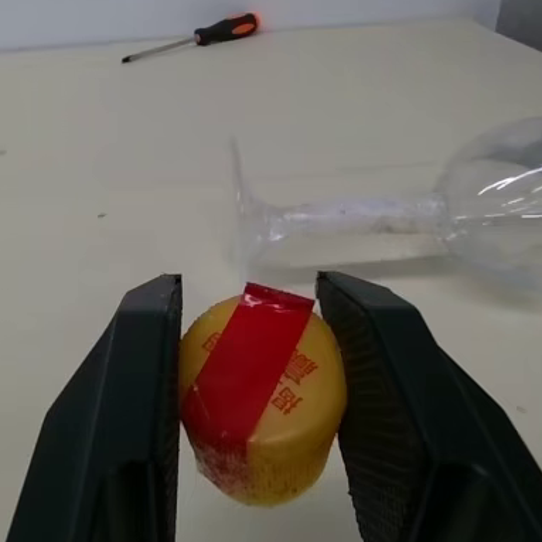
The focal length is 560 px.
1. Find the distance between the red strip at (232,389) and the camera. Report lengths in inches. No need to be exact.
3 inches
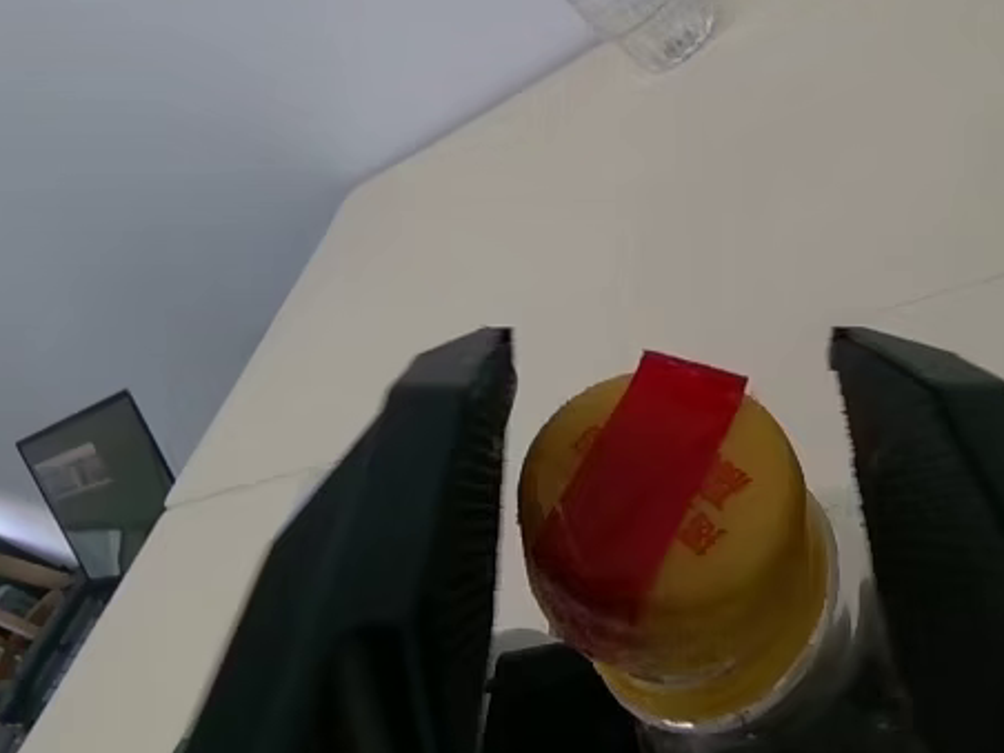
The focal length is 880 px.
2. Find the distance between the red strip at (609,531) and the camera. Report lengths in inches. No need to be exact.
3 inches
